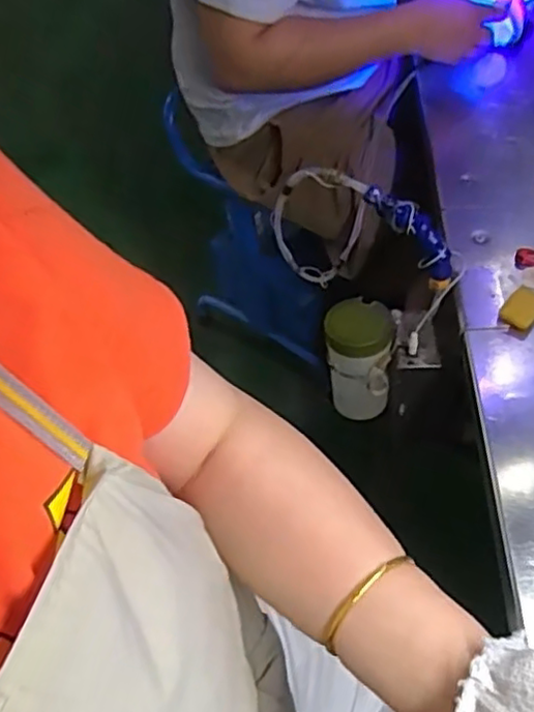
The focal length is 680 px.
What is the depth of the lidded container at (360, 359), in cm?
78.9
